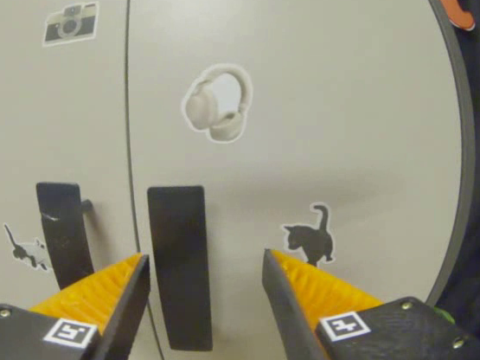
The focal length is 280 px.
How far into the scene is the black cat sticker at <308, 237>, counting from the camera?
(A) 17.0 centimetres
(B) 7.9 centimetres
A
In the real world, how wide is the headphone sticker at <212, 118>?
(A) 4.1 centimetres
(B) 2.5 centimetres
A
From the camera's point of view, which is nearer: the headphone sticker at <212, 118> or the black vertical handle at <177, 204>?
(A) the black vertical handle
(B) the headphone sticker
A
